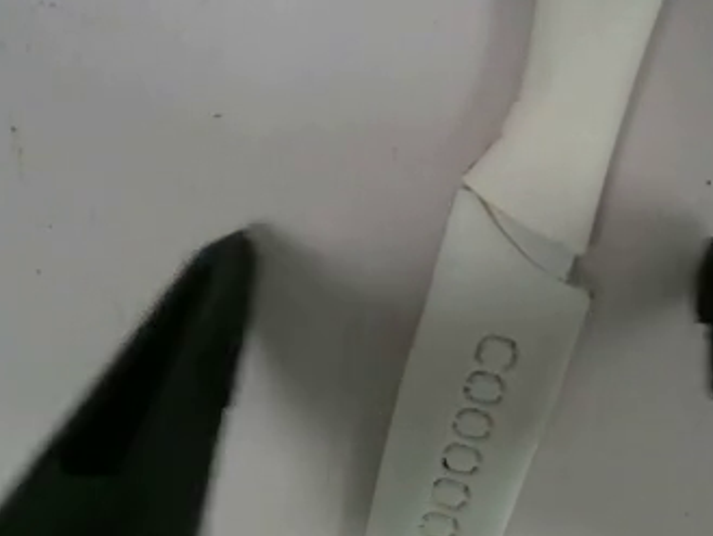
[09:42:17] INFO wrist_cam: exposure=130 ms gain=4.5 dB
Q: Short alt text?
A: Flat white object with rounded markings, between dark gripper tips
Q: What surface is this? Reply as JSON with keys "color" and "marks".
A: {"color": "pale grey", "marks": "small dark specks"}
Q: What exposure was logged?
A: 130 ms
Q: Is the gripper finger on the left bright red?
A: No, it's black.
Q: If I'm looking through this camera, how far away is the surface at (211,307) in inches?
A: 4.0
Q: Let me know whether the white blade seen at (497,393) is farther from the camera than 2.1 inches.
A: Yes
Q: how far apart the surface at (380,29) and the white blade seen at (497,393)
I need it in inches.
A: 2.5
